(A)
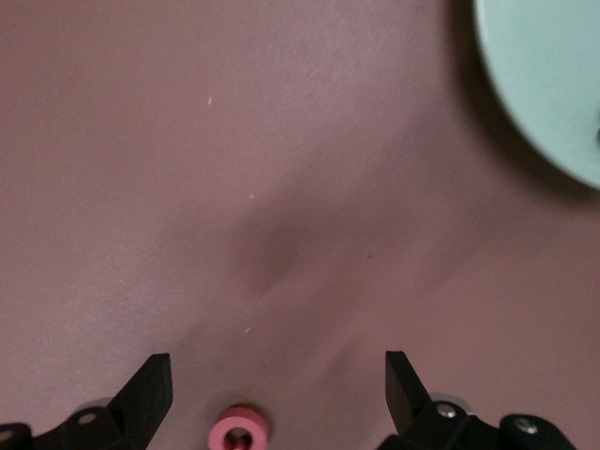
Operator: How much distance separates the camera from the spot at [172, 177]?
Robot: 7.5 in.
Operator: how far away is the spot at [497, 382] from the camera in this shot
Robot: 8.3 in.
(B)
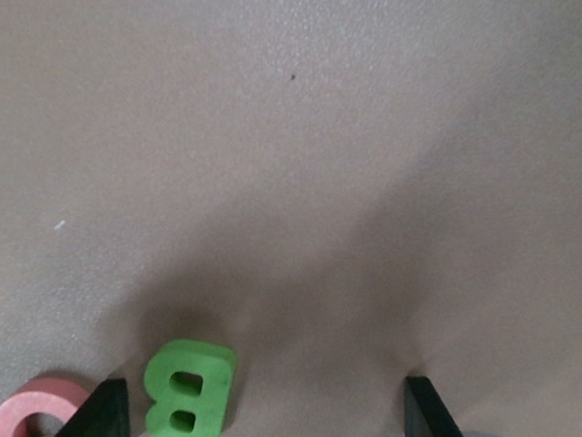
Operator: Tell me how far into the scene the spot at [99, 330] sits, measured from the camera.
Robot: 5.6 in.
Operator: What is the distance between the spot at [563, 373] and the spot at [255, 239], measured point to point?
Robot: 4.0 in.
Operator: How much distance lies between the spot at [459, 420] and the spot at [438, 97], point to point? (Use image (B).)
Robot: 3.8 in.
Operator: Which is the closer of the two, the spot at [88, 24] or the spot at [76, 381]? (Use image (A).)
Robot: The spot at [88, 24].
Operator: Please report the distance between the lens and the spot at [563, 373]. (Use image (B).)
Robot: 5.5 in.
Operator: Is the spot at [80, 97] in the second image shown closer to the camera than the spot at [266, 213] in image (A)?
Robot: Yes.
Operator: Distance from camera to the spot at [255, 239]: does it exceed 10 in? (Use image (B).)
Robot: No.
